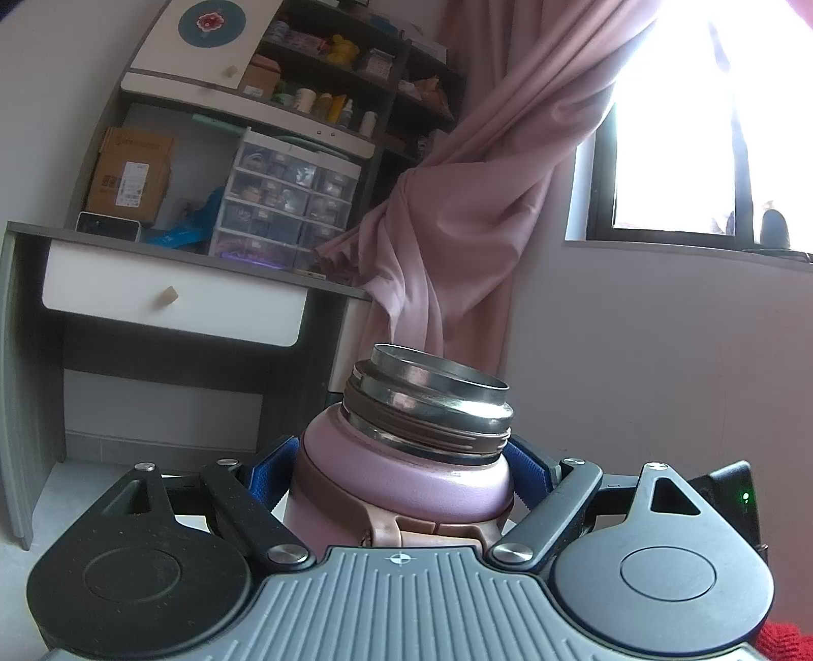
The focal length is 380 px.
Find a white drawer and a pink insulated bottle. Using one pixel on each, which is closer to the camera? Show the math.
White drawer: pixel (91, 280), depth ≈ 50.9 cm
Pink insulated bottle: pixel (402, 464), depth ≈ 9.3 cm
Compare the depths: 9.3 < 50.9
Answer: pink insulated bottle
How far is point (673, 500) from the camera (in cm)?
7.7
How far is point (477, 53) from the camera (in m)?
1.078
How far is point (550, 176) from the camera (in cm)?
86.8
